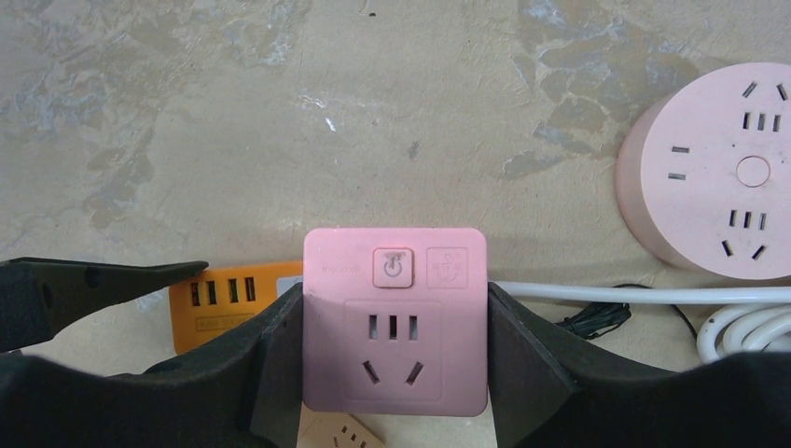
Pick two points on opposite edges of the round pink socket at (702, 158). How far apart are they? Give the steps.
Real size ~ 9.1 cm
Edges: (702, 76), (702, 271)
Size in the image = 271 - 76 = 195 px
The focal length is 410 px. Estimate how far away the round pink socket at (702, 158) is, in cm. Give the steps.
Distance = focal length * real size / size in the image = 410 * 9.1 / 195 = 19.1 cm
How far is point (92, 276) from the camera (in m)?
0.144
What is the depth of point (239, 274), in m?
0.210
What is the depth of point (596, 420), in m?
0.063
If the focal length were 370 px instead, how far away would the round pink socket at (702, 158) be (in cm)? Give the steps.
Distance = focal length * real size / size in the image = 370 * 9.1 / 195 = 17.3 cm
